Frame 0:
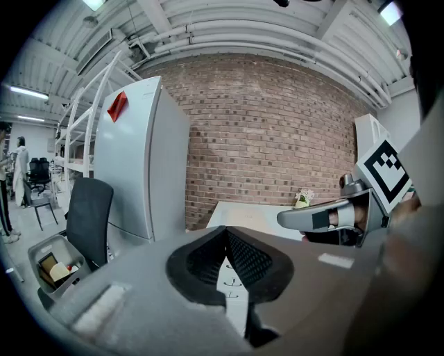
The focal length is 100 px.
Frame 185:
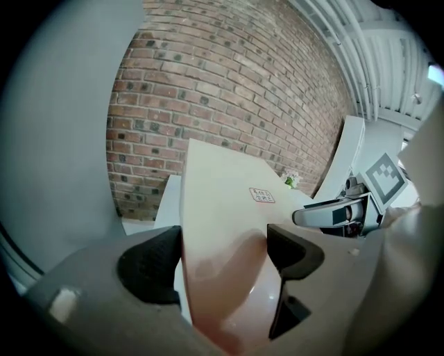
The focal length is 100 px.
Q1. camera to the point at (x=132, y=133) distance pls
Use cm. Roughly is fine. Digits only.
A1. 38

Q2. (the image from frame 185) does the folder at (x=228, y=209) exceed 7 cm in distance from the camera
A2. Yes.

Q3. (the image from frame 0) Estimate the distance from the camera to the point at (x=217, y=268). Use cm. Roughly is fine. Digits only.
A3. 9

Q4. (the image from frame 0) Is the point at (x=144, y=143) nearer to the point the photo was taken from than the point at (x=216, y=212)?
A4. Yes.

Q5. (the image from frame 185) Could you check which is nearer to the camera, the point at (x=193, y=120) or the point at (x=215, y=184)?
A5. point at (x=215, y=184)

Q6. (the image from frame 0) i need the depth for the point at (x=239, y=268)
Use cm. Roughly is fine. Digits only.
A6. 8

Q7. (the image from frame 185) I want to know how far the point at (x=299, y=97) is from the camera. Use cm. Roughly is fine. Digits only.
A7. 55

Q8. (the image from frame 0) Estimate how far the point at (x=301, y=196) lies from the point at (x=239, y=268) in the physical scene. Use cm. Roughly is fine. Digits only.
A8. 101

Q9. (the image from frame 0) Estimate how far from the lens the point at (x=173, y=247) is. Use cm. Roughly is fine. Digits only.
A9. 6

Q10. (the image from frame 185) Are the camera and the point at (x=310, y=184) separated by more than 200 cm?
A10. No.

